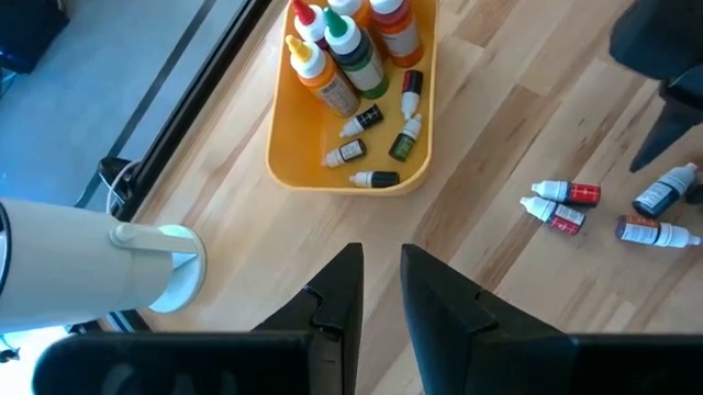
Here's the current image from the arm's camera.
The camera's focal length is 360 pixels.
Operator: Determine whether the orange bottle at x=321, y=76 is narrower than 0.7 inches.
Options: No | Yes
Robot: No
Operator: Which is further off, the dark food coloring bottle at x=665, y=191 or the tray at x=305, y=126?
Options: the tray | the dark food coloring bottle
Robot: the tray
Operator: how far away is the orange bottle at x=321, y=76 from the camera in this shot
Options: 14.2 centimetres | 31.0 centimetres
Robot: 31.0 centimetres
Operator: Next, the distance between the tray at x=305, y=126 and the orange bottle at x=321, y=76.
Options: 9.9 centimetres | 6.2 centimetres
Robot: 6.2 centimetres
